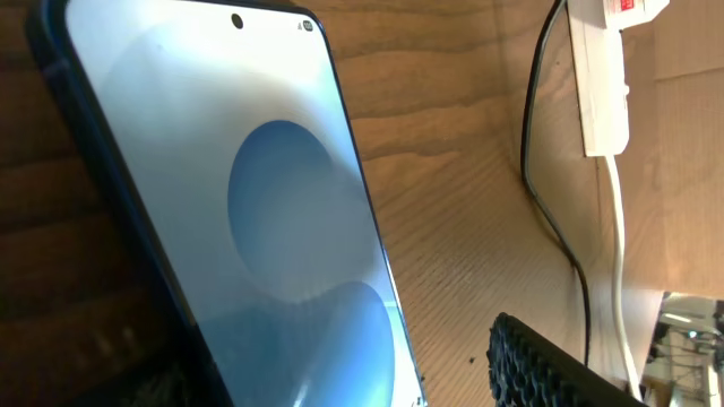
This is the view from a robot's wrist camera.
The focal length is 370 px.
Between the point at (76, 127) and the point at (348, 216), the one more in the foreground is the point at (76, 127).
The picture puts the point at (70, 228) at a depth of 7.3 cm.
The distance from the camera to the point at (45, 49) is 6.4 cm.
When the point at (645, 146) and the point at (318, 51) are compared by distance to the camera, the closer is the point at (318, 51).
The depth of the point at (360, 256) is 11.2 cm.
